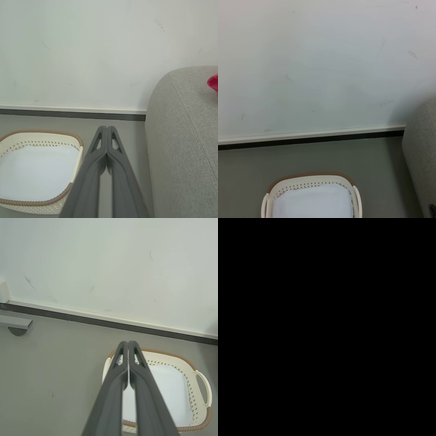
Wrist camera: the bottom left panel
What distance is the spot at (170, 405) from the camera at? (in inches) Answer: 17.1 in, roughly.
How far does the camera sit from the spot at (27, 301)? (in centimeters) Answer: The spot at (27, 301) sits about 73.4 cm away.
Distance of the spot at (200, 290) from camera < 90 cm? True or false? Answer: true
